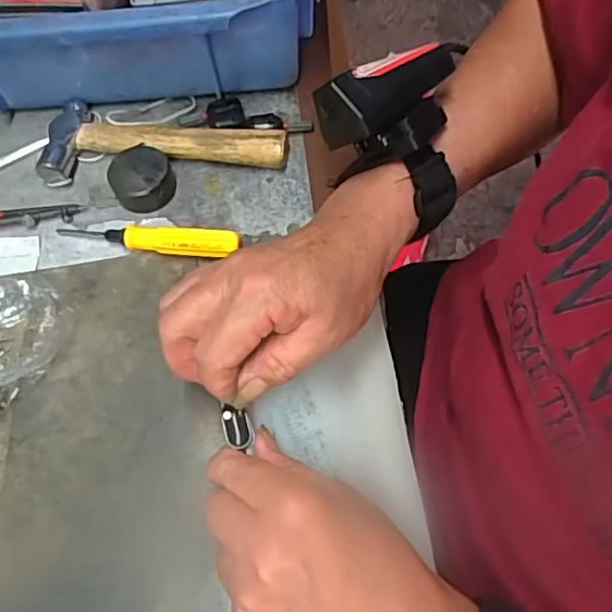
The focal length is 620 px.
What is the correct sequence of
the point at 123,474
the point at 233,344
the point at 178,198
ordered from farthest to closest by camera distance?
1. the point at 178,198
2. the point at 123,474
3. the point at 233,344

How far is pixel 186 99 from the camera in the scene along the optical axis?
1.402ft

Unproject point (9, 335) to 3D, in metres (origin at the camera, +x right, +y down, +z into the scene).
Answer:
(-0.170, 0.017, 0.353)

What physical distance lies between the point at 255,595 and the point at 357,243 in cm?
15.7

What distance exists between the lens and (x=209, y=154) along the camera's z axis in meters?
0.393

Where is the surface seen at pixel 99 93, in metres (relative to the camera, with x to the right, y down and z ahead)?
(-0.140, -0.144, 0.417)

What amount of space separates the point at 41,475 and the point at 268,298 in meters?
0.162

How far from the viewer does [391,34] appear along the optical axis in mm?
1390

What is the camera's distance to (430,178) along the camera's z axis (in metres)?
0.302

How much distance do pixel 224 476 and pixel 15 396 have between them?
5.54 inches

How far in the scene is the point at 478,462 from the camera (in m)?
0.318

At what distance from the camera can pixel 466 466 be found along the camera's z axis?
0.332 meters

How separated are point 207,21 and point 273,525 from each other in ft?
0.907

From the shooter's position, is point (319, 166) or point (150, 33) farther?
point (319, 166)

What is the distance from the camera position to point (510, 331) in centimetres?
27.2

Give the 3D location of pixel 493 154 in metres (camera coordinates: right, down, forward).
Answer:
(0.098, -0.080, 0.323)

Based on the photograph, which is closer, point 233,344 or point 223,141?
point 233,344

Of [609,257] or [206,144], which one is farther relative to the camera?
[206,144]

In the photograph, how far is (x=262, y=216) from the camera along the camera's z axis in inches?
15.18

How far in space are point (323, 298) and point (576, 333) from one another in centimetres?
10.5

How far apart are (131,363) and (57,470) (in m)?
0.067

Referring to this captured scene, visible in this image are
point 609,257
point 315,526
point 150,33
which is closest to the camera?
point 609,257

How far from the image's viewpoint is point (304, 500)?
244 millimetres
